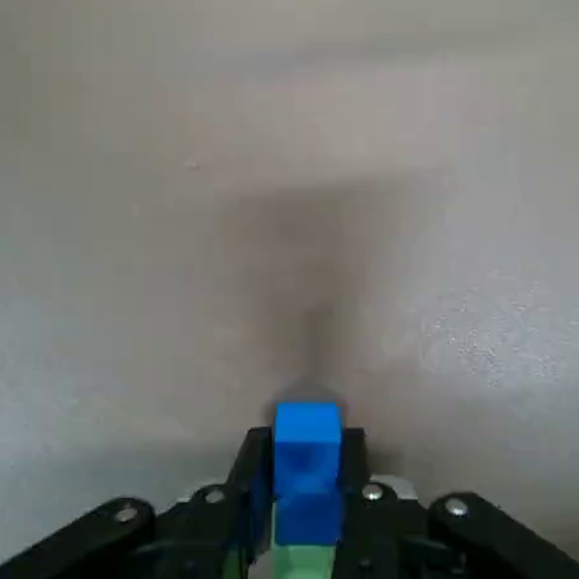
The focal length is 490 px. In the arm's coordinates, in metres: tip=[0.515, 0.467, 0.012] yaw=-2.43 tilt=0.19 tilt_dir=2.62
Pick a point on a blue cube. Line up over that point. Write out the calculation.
Blue cube: pixel (307, 463)
Spot straight below the gripper: (310, 448)
Error right in the image ≈ -0.001 m
Error up in the image ≈ 0.011 m, ignoring height (the point only appears below the landing spot because of the viewpoint)
Image right, in the arm's axes = (cos(yaw), sin(yaw)) = (cos(-2.43), sin(-2.43)) = (-0.757, -0.653)
Image up, in the arm's axes = (-sin(yaw), cos(yaw)) = (0.653, -0.757)
Move = error right * image right + error up * image up = -0.001 * (-0.757, -0.653) + 0.011 * (0.653, -0.757) = (0.008, -0.008) m
Target = tip + move = (0.515, 0.467) + (0.008, -0.008) = (0.523, 0.459) m
Length of the move = sqrt(0.008^2 + (-0.008)^2) = 0.011 m
Already lined up (within 0.02 m)? 0.011 < 0.02, so yes
